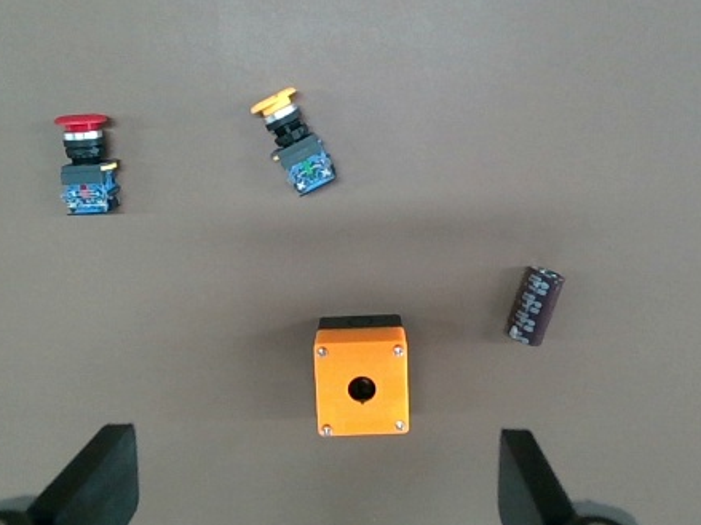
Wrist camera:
From the camera, how far is the surface at (620, 417)?
A. 84.8 centimeters
B. 56.2 centimeters
Answer:
B. 56.2 centimeters
is the surface at (633, 324) closer than 90 centimeters to the camera
A. Yes
B. No
Answer:
A. Yes
Order the surface at (578, 56) and the surface at (372, 522) by distance to the camera: which is closest?
A. the surface at (578, 56)
B. the surface at (372, 522)
Answer:
A. the surface at (578, 56)
Work out how far the surface at (553, 457) is from the camera's viewpoint.
A. 57.3 centimeters
B. 114.4 centimeters
Answer:
A. 57.3 centimeters
Depth estimate for the surface at (631, 83), please.
A. 27.4 centimeters
B. 48.5 centimeters
Answer:
B. 48.5 centimeters
